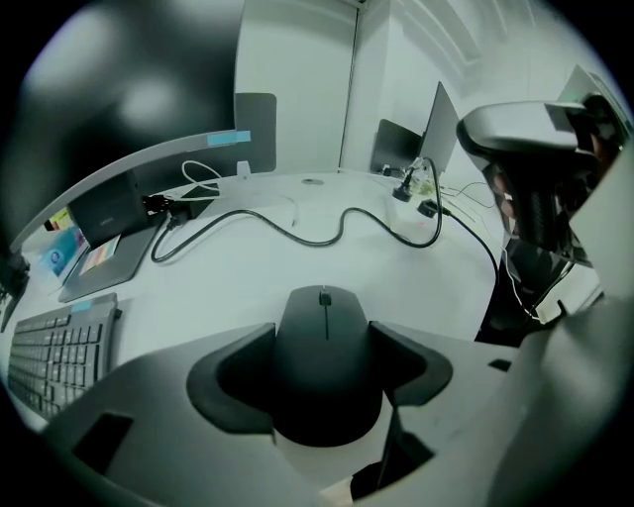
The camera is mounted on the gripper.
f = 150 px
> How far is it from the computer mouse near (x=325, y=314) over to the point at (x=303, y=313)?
0.017 m.
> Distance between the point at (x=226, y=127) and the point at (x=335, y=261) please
0.200 m.
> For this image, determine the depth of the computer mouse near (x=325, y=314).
0.107 m.
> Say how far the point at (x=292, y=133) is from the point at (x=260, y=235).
0.675 m.
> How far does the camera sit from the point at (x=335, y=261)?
0.172 m.
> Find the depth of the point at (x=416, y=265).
0.178 m.
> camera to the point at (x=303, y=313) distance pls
0.109 m.
